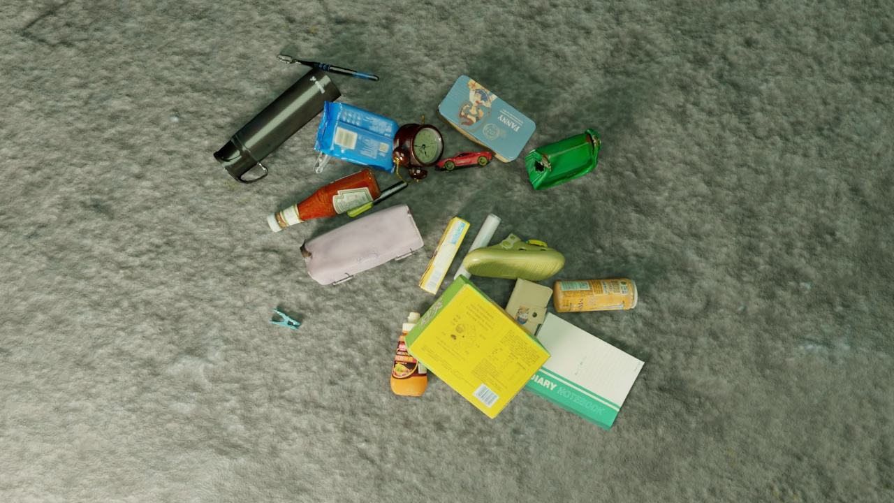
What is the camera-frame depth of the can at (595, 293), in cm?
118.7
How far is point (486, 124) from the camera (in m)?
1.143
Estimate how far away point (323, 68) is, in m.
1.165
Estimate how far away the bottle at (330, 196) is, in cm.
115.1
